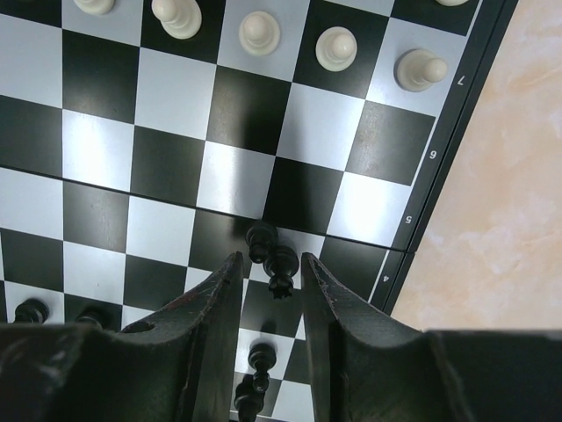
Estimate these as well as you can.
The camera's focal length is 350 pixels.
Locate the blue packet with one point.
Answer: not in frame
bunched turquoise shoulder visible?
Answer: no
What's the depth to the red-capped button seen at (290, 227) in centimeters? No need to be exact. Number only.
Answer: can't see any red-capped button
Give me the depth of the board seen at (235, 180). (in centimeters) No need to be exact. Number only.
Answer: 16
